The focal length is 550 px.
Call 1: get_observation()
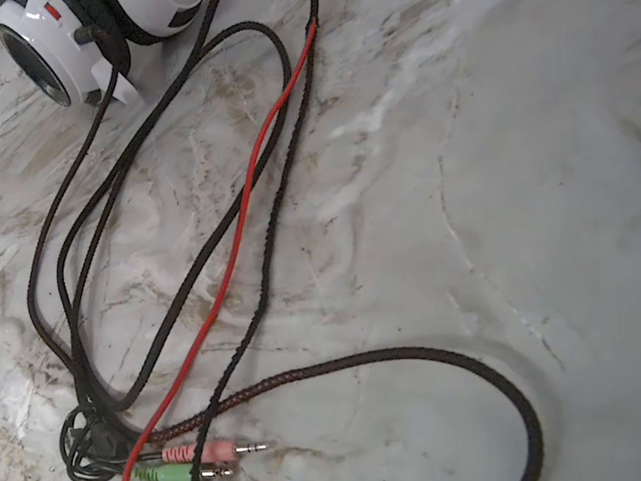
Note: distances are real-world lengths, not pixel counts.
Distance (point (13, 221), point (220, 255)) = 202 mm
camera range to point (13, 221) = 377 mm
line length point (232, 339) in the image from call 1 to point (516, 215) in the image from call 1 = 122 mm
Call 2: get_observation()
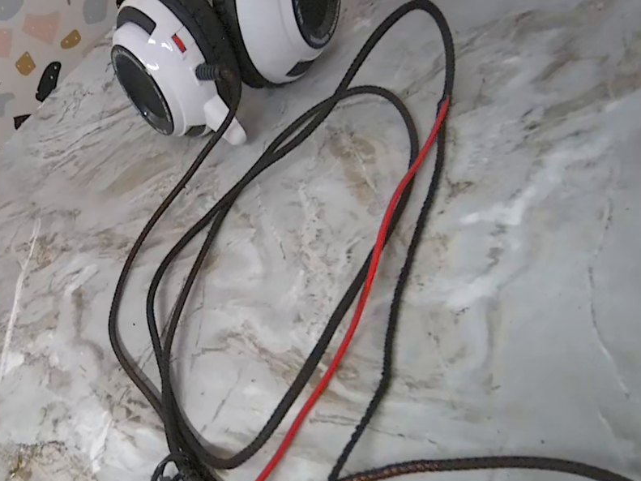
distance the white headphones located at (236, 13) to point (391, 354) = 216 mm
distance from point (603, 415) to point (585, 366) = 20 mm
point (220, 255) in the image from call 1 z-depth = 284 mm
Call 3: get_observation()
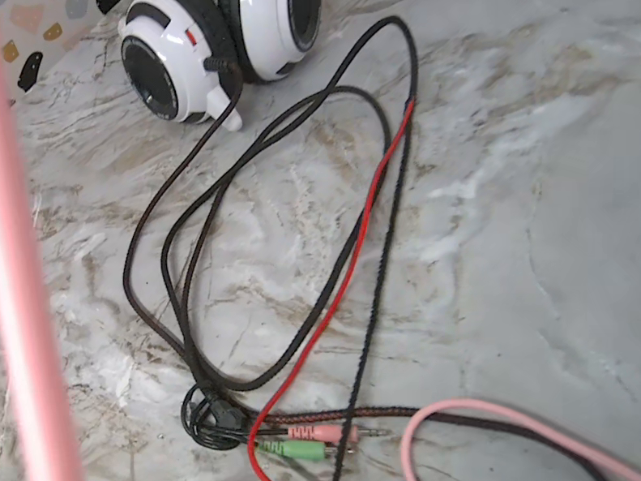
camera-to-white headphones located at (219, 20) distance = 409 mm
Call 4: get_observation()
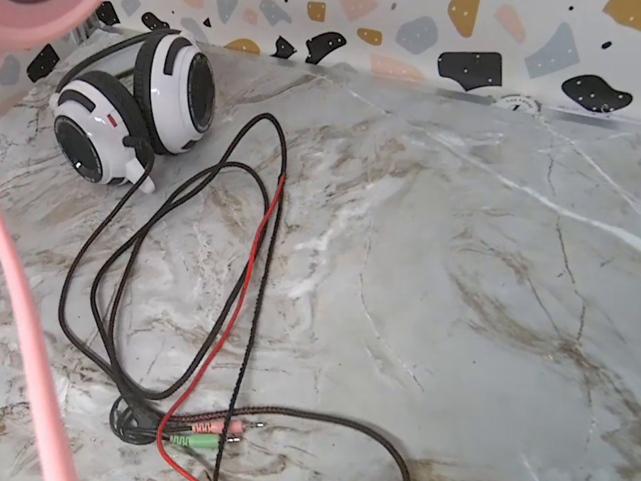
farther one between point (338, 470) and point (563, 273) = point (563, 273)
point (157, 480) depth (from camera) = 334 mm
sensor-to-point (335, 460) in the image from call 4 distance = 345 mm
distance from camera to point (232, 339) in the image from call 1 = 253 mm
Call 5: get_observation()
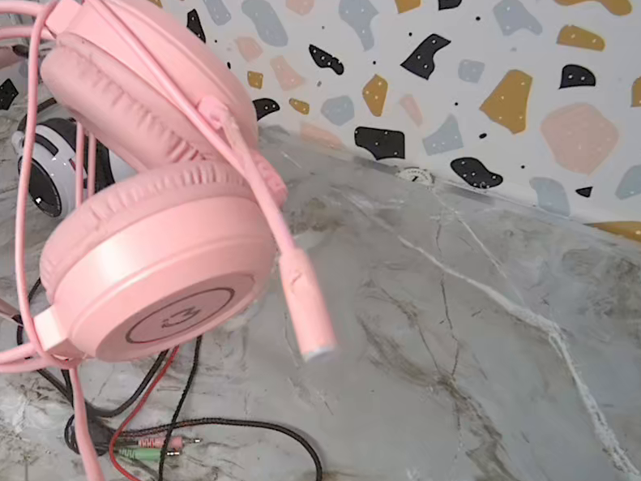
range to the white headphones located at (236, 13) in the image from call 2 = 355 mm
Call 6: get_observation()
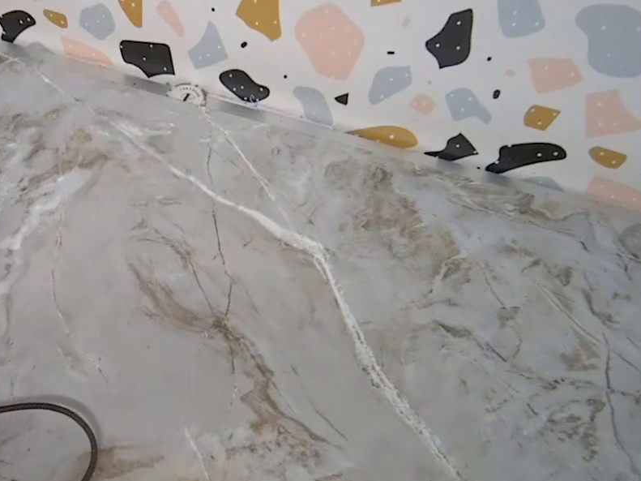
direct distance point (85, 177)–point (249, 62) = 183 mm
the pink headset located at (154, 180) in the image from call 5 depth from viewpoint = 196 mm
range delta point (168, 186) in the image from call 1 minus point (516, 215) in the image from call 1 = 85 mm
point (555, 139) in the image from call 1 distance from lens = 254 mm
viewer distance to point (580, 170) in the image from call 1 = 243 mm
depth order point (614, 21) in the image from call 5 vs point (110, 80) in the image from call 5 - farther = point (614, 21) in the image from call 5
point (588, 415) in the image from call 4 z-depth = 365 mm
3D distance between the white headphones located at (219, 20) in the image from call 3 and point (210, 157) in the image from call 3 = 91 mm
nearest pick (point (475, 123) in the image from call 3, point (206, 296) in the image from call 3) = point (206, 296) in the image from call 3
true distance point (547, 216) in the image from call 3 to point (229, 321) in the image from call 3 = 185 mm
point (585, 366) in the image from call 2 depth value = 249 mm
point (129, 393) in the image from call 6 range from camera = 345 mm
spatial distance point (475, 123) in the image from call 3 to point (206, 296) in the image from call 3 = 203 mm
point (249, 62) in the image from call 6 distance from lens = 530 mm
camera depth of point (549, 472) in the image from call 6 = 381 mm
